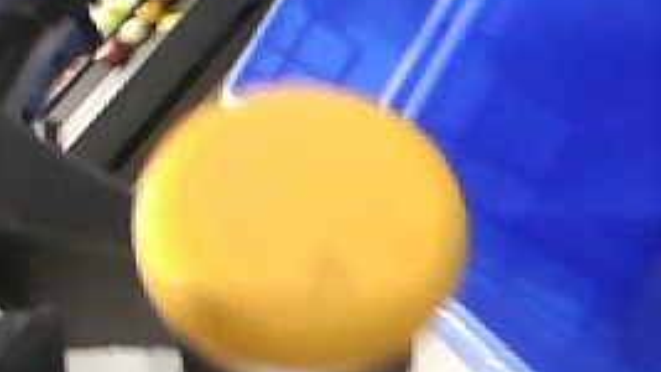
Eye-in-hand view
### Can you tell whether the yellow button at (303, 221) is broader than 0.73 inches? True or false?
true

